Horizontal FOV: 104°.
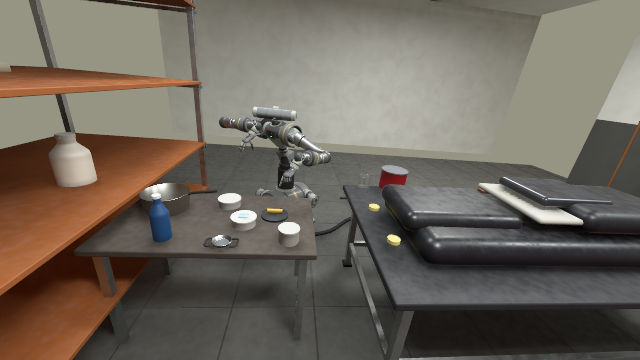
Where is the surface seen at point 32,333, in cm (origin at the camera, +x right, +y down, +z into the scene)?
(-134.2, 71.6, 117.1)

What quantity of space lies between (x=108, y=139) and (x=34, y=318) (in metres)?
1.717

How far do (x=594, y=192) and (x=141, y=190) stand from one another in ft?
9.408

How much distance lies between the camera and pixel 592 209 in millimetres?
1341

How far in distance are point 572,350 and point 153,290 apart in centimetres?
306.4

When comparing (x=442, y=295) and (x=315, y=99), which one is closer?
(x=442, y=295)

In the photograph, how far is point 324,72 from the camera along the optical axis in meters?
6.239

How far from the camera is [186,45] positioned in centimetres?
576.6

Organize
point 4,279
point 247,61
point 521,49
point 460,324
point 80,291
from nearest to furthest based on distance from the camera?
point 4,279 < point 80,291 < point 460,324 < point 247,61 < point 521,49

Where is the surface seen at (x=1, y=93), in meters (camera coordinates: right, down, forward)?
(-0.999, -0.271, 0.788)

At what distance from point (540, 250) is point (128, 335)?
2380 millimetres

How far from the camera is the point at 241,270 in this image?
2.184 metres

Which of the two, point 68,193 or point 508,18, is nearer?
point 68,193

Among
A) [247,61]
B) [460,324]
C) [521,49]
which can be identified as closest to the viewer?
[460,324]

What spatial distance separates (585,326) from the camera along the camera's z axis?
77.44 inches

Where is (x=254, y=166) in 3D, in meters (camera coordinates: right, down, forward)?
(-1.216, -0.251, 4.659)

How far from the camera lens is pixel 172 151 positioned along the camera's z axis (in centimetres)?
226.2

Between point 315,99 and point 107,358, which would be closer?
point 107,358

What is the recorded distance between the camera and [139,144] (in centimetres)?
236.4

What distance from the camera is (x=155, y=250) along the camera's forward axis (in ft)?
4.172

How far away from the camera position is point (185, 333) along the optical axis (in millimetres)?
1623

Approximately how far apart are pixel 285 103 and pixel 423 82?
362.8 cm

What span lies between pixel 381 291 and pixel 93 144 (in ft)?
9.295
